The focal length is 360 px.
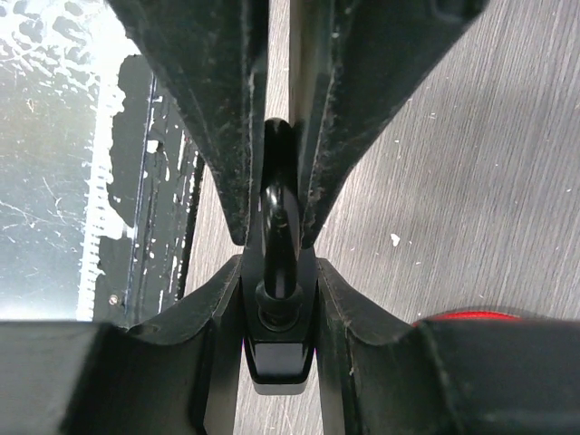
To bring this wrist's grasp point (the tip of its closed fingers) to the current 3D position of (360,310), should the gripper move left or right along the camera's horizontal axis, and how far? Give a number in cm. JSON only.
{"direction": "right", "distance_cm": 2.1}

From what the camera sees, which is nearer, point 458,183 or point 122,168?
point 458,183

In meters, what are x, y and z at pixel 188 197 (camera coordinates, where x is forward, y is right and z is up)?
(0.361, -0.098, 0.025)

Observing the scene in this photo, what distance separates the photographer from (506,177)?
276 millimetres

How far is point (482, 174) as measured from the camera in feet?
0.92

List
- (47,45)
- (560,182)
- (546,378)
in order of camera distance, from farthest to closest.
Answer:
(47,45)
(560,182)
(546,378)

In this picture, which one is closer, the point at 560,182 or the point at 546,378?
the point at 546,378

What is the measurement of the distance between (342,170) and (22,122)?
0.48 meters

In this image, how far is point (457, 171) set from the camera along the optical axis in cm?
28.6

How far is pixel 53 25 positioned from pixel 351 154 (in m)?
0.46

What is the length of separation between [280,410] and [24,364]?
370 mm

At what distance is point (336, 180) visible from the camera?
0.235 feet

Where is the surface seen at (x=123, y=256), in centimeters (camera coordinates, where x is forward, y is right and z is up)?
(38.9, -17.7, -3.9)

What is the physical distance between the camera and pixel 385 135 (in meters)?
0.30

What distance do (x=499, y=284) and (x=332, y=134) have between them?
287mm

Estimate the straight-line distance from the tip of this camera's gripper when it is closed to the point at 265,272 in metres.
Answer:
0.06

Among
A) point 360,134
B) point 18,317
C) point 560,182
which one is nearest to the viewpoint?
point 360,134

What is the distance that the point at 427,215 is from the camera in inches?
11.65

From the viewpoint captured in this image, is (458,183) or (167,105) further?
(167,105)

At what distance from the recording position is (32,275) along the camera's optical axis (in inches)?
17.02

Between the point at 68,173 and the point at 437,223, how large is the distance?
388mm

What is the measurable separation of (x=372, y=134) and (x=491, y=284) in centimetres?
28.2

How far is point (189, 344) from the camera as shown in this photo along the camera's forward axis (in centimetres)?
4.3

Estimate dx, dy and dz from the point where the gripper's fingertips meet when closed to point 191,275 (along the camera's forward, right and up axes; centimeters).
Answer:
(21.9, -9.4, -3.8)

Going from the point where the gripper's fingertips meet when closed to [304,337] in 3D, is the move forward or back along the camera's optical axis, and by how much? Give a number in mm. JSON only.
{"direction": "back", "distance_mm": 68}

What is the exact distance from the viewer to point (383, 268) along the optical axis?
31.1cm

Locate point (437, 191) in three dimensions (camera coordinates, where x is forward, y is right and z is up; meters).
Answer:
(0.292, 0.125, 0.025)
